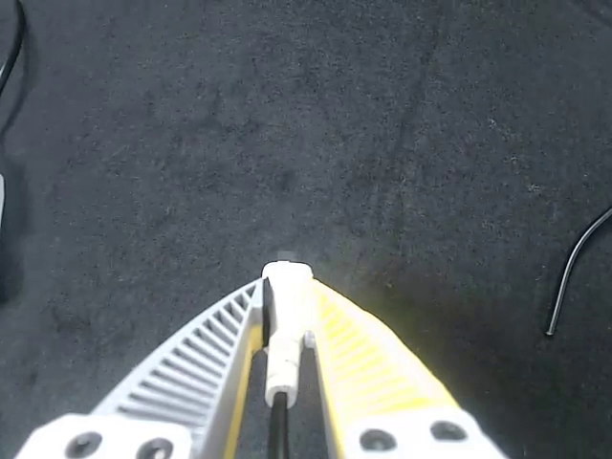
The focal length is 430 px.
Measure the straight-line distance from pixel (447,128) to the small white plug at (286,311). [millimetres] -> 155
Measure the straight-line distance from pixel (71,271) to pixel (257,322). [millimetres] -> 147
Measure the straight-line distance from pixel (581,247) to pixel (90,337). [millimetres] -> 238
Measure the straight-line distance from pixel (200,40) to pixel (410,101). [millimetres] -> 134
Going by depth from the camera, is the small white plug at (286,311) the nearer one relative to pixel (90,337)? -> Yes
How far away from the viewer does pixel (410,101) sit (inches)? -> 9.5
